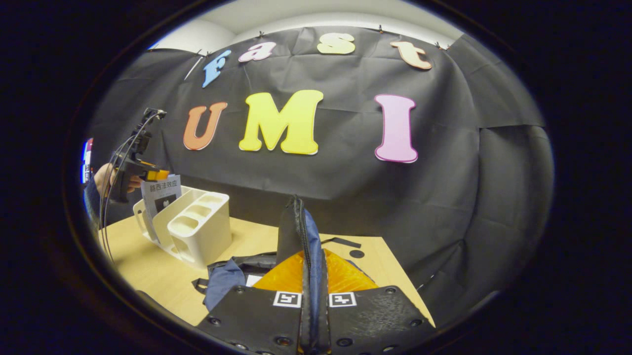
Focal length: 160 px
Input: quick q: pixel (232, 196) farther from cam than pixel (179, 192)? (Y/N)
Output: Y
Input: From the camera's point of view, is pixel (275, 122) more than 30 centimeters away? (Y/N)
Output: Y
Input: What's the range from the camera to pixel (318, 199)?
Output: 60.1 centimeters
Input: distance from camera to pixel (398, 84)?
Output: 44.3 centimeters
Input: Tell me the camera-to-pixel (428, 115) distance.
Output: 43.1 centimeters
